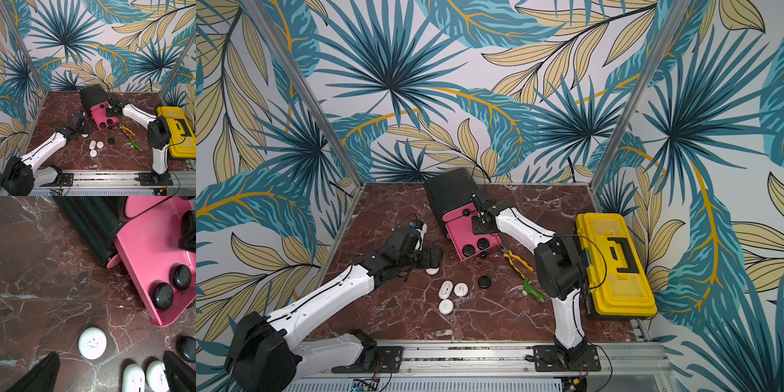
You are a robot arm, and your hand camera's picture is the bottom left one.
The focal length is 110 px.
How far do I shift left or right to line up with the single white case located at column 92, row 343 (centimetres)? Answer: Best guess: 3.3 cm left.
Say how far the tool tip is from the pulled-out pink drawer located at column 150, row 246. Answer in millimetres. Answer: I estimate 188 mm.
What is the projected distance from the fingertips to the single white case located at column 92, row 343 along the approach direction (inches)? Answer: The single white case located at column 92, row 343: 2.8 in.
